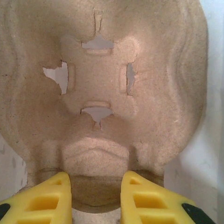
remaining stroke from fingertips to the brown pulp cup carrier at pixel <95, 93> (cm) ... 4.5
